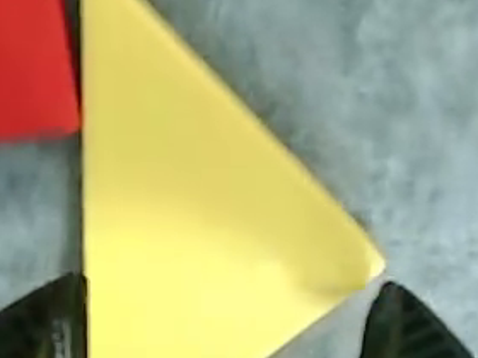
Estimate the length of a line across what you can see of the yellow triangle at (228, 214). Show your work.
Real span ≈ 4.4 cm
Edge pixels: (83, 216), (346, 213)
Span in pixels = √((346 − 83)² + (216 − 213)²) = 263 px
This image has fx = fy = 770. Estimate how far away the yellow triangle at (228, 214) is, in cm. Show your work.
Distance from the camera = focal length × real span / span in pixels = 770 × 4.4 / 263 = 12.9 cm
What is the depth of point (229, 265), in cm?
13.0
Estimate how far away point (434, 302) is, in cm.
14.0
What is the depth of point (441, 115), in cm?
12.7
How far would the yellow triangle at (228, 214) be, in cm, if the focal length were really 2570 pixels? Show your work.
Distance from the camera = focal length × real span / span in pixels = 2570 × 4.4 / 263 = 43.0 cm
